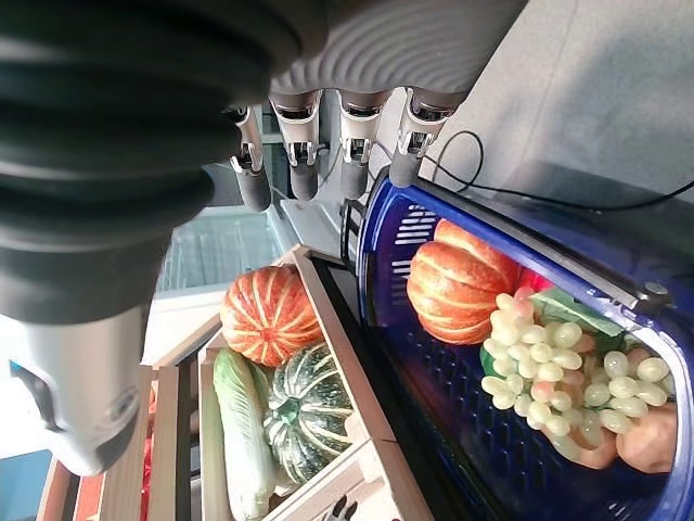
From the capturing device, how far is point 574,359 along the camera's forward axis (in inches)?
14.06

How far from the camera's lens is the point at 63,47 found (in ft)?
0.130

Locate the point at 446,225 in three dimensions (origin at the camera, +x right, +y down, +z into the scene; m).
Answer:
(0.169, -0.081, 0.499)

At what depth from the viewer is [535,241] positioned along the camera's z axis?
0.271m

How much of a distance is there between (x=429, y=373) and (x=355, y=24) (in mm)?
510

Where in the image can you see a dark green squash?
[309,407]

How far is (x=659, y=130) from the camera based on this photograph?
1.548 ft

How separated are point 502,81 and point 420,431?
70.9 cm

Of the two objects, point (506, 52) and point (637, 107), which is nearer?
point (637, 107)

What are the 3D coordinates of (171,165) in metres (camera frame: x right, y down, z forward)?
(-0.025, -0.019, 0.055)

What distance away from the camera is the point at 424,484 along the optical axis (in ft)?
1.329

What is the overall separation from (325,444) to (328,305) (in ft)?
0.751

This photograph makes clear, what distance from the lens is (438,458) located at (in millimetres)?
431

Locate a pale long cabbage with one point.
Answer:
(241,428)

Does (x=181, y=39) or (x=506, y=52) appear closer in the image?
(x=181, y=39)

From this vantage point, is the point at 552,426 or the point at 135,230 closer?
the point at 135,230

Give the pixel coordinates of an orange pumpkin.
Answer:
[460,277]

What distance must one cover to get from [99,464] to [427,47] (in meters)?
0.124

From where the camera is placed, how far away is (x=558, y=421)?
0.369 metres

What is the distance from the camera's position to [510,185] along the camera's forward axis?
28.11 inches
